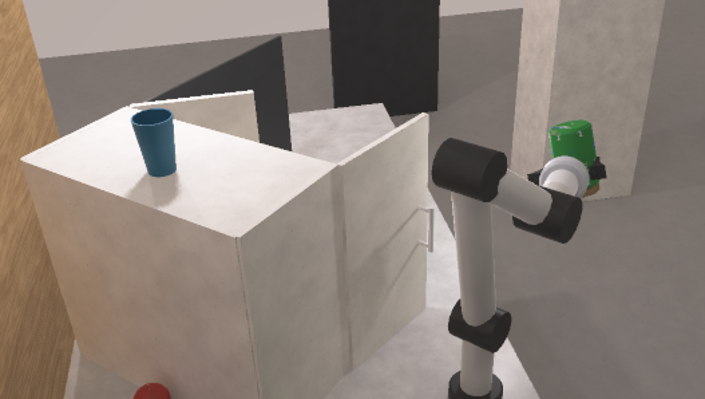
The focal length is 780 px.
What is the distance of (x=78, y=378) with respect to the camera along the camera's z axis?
157.5 centimetres

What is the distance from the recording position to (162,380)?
1479 millimetres

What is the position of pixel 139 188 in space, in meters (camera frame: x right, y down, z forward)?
(-0.355, -0.019, 1.287)

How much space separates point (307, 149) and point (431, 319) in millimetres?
903

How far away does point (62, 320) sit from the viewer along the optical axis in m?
2.269

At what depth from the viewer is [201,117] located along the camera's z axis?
5.325 feet

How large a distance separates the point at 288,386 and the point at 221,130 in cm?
57.6

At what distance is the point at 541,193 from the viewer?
1.230 m

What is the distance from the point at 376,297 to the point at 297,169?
36.5 centimetres

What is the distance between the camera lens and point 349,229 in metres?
1.400

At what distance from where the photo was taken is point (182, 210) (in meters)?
1.217

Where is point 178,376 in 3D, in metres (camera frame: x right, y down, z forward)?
(-0.327, 0.333, 1.435)

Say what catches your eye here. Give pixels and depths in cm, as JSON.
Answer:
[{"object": "cup", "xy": [155, 139], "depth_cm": 127.4}]

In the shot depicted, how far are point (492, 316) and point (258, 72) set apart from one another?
950mm

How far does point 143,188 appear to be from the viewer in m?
1.286
